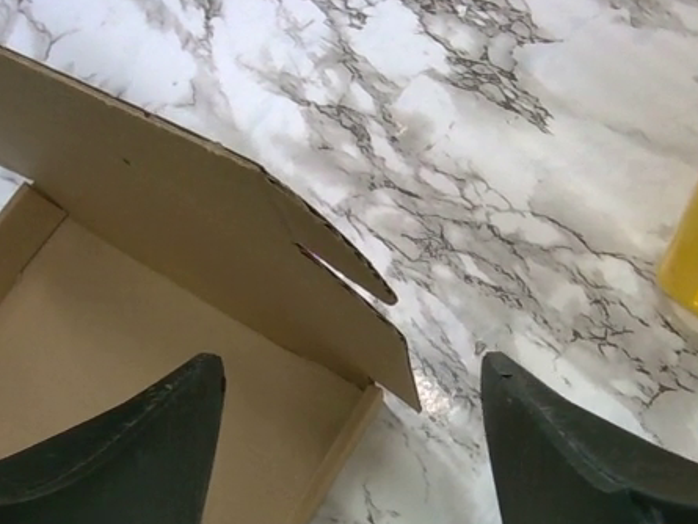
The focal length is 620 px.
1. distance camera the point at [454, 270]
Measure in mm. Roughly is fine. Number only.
289
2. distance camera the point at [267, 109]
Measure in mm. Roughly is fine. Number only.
342
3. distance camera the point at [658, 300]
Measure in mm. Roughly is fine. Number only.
268
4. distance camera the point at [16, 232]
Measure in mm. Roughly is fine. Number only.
312
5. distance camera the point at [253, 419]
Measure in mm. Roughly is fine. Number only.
276
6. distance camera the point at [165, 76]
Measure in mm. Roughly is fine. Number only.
362
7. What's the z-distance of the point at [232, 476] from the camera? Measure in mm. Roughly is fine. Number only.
268
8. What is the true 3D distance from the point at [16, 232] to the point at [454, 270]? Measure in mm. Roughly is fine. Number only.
217
